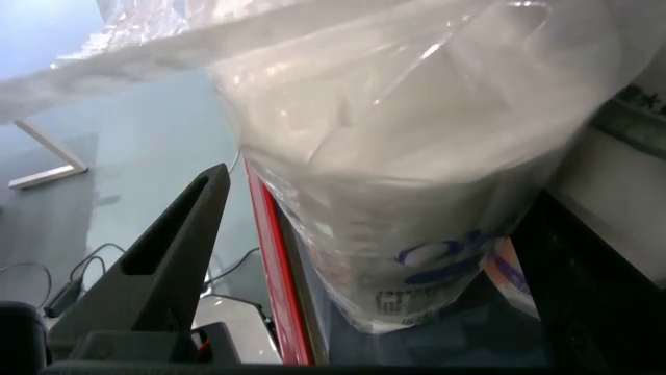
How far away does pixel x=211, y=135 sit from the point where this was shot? 140.3 cm
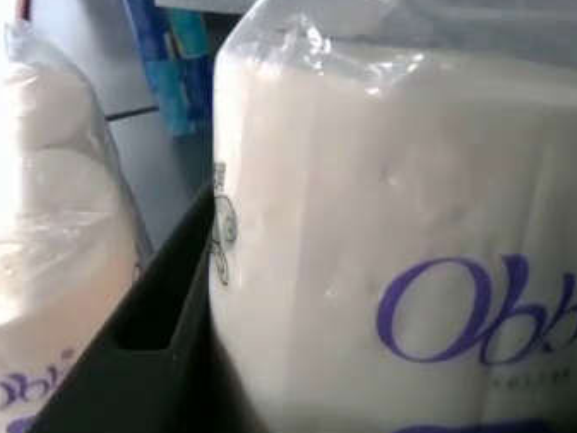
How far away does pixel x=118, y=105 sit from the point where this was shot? 55.0 cm
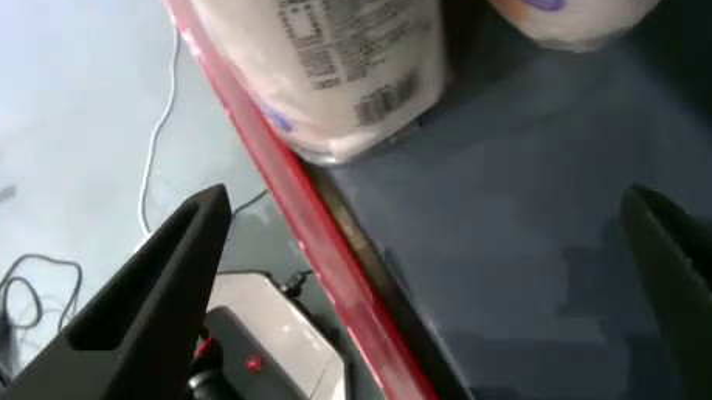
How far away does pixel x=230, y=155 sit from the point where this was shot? 123.8 cm
